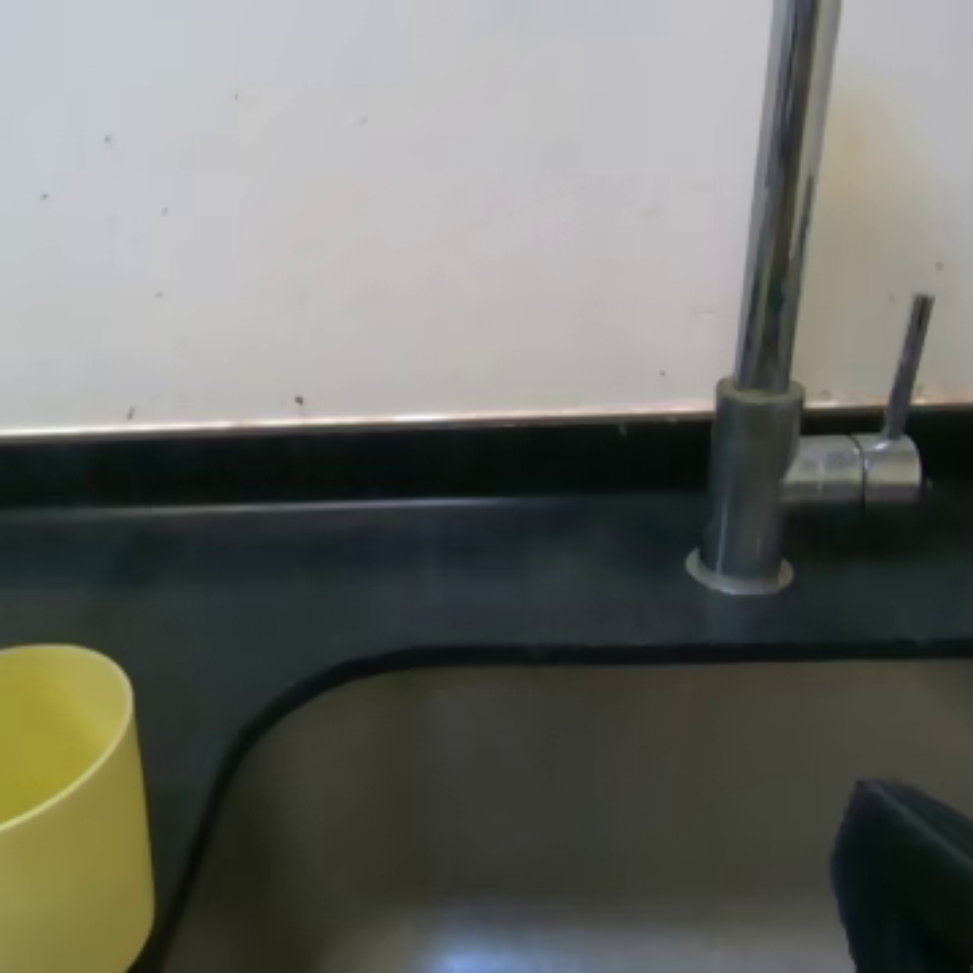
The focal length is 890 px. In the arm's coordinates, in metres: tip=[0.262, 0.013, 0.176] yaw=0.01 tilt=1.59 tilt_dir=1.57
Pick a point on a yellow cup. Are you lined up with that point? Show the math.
Yellow cup: pixel (6, 785)
Spot straight below the gripper: below the image
Offset right in the image: about -0.133 m
Offset up in the image: about 0.118 m
Image right, in the arm's axes = (cos(yaw), sin(yaw)) = (cos(0.01), sin(0.01)) = (1.000, 0.010)
Image up, in the arm's axes = (-sin(yaw), cos(yaw)) = (-0.010, 1.000)
Move = offset right * image right + offset up * image up = -0.133 * (1.000, 0.010) + 0.118 * (-0.010, 1.000) = (-0.134, 0.117) m
New position = tip + move = (0.262, 0.013) + (-0.134, 0.117) = (0.128, 0.130) m
Distance to move = sqrt((-0.134)^2 + 0.117^2) = 0.178 m
Lined up (within 0.02 m)? 0.178 >= 0.02, so no
